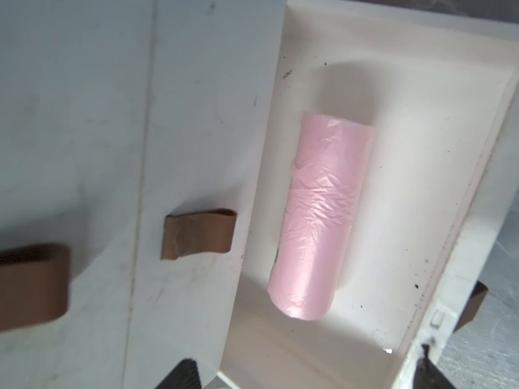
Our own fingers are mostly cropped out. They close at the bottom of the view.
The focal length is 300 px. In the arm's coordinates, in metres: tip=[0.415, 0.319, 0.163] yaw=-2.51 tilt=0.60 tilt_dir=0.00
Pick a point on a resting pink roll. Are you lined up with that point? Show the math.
Resting pink roll: at (334, 147)
Going straight down, the gripper lands at: (402, 255)
Error right in the picture ≈ -0.033 m
Error up in the picture ≈ 0.071 m
Picture right, in the arm's axes = (cos(yaw), sin(yaw)) = (cos(-2.51), sin(-2.51)) = (-0.807, -0.590)
Picture up, in the arm's axes = (-sin(yaw), cos(yaw)) = (0.590, -0.807)
Move = error right * picture right + error up * picture up = -0.033 * (-0.807, -0.590) + 0.071 * (0.590, -0.807) = (0.069, -0.038) m
Target = tip + move = (0.415, 0.319) + (0.069, -0.038) = (0.484, 0.281) m
Length of the move = sqrt(0.069^2 + (-0.038)^2) = 0.079 m
Lined up (within 0.02 m)? 0.079 >= 0.02, so no
